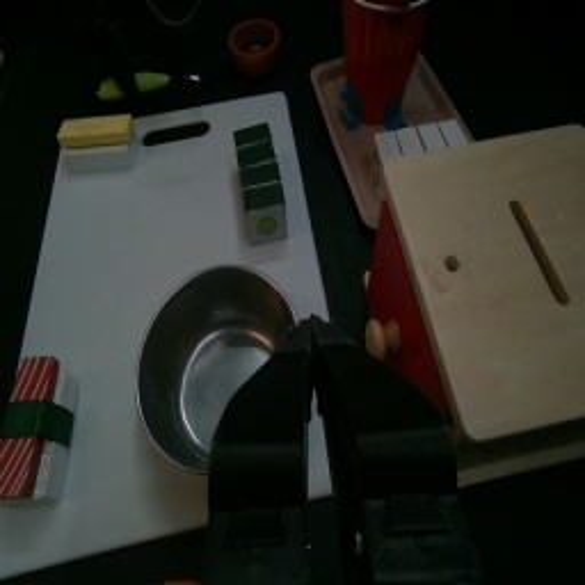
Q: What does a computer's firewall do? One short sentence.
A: It filters network traffic to block unwanted connections.
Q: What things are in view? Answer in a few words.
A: Metal bowl, toy sushi, white board, wooden box, red cup, tray, gripper.
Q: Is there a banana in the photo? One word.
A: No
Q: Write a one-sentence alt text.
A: A black gripper reaches over a dark table set with kitchen items and toy food.
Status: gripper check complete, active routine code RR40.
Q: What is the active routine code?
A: The active routine code is RR40.
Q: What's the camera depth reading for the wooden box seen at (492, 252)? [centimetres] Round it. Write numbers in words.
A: twenty-one centimetres
